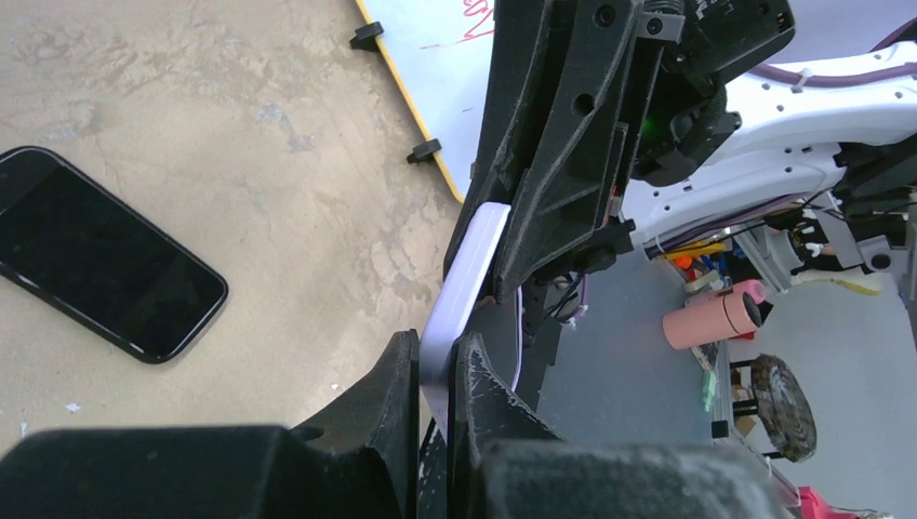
> How far must the fingertips go to be at the black phone? Answer in a sentence.
Distance is 27.1 centimetres.
